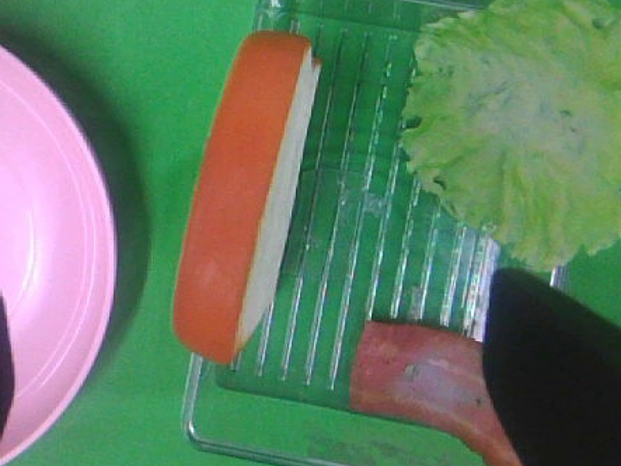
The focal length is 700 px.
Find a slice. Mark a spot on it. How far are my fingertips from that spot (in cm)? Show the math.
Where the fingertips would meet: at (237, 328), depth ~ 12.0 cm
Slice: at (233, 246), depth ~ 18.8 cm
Ahead = object depth - fingertip depth = 18.8 - 12.0 = 6.8 cm
Right of the fingertips ~ -0.1 cm
Down from the fingertips ~ -0.4 cm
Straight-line distance = sqrt(ahead**2 + right**2 + down**2) = sqrt(6.8**2 + (-0.1)**2 + (-0.4)**2) = 6.8 cm
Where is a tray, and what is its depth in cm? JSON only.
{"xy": [373, 250], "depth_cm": 31.7}
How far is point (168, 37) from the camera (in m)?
0.318
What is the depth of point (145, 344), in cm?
32.2
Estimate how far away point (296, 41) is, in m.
0.208
